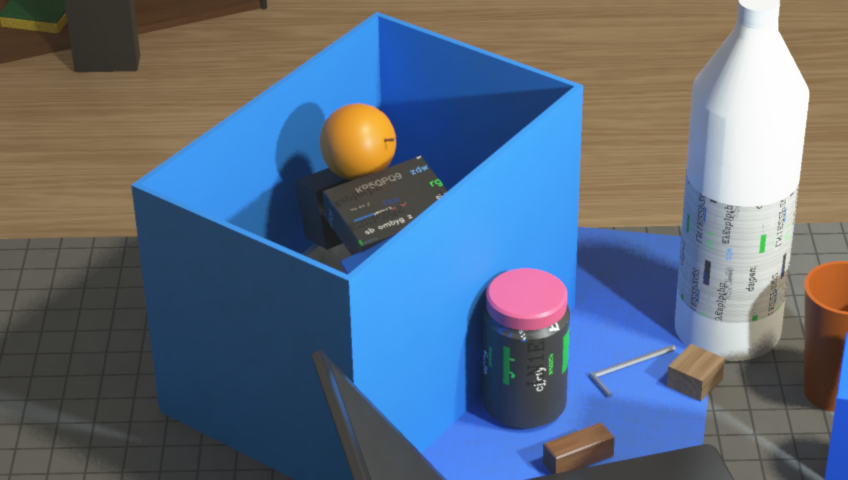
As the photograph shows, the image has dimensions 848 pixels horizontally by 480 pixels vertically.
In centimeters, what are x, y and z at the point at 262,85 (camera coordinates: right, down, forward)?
(-26.6, -25.4, 333.2)

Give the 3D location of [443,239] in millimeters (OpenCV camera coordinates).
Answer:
(14, 0, 1475)

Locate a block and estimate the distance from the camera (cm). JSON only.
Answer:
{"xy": [578, 449], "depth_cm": 153.5}

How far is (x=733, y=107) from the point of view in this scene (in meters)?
1.512

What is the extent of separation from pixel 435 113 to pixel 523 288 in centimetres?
21.1

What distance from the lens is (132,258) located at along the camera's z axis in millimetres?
1775

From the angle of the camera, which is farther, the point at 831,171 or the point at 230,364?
the point at 831,171

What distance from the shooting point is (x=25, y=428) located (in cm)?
159.9

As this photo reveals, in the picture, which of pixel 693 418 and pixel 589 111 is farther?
pixel 589 111

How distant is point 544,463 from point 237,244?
0.302 meters

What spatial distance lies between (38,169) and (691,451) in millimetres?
1810

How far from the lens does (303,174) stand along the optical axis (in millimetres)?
1656

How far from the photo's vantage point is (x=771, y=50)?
1.503m

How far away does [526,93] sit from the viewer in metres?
1.611

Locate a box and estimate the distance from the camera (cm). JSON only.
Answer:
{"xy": [381, 203], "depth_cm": 155.3}

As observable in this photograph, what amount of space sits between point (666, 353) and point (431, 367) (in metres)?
0.231

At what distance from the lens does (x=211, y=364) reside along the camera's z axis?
5.030ft

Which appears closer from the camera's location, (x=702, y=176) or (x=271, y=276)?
(x=271, y=276)

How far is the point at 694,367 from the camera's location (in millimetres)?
1609
